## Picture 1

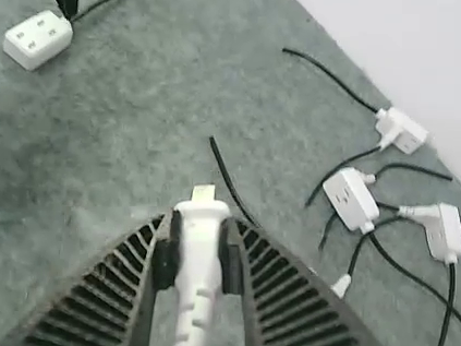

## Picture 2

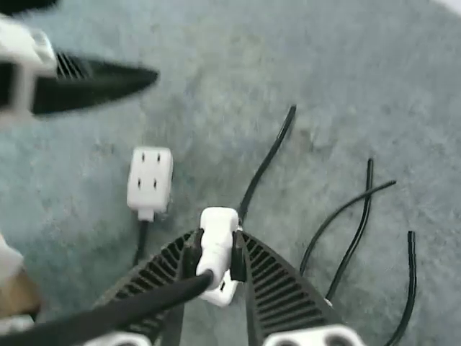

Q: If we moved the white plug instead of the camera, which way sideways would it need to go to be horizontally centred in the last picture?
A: right
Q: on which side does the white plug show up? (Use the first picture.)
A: left
